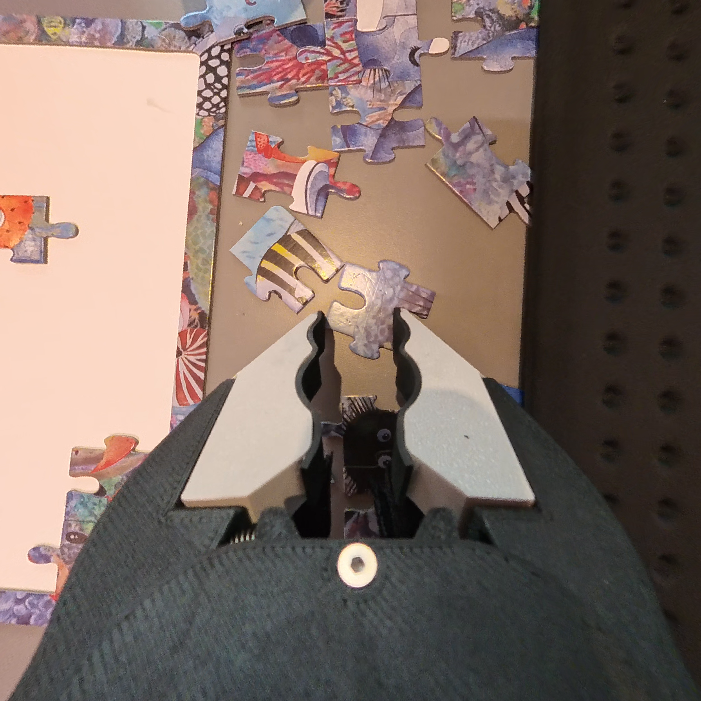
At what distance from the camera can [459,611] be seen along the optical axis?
0.04 metres

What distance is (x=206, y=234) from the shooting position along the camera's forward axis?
0.16 meters

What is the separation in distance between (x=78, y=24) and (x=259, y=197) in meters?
0.13

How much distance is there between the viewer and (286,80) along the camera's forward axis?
15.9 centimetres

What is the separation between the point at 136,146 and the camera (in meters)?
0.16

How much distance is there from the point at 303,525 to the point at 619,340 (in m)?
0.16

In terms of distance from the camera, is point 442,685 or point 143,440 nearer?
point 442,685

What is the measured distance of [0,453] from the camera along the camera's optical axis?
161 mm

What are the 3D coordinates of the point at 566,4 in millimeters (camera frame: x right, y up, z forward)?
(100, 160, 140)

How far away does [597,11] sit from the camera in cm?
13.5

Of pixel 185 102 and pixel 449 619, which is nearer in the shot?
pixel 449 619

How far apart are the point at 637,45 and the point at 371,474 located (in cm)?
22.5

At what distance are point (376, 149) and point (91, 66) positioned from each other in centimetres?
15.4

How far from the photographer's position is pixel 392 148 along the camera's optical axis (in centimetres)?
15.6

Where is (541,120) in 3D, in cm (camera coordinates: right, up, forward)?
(9.2, 11.0, 14.7)

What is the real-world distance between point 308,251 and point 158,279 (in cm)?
7.6

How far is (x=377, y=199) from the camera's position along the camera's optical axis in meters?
0.16

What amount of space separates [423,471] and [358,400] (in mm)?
85

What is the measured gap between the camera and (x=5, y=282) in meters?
0.16

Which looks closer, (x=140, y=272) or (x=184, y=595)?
(x=184, y=595)

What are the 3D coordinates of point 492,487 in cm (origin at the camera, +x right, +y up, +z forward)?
(2.9, -2.8, 6.4)
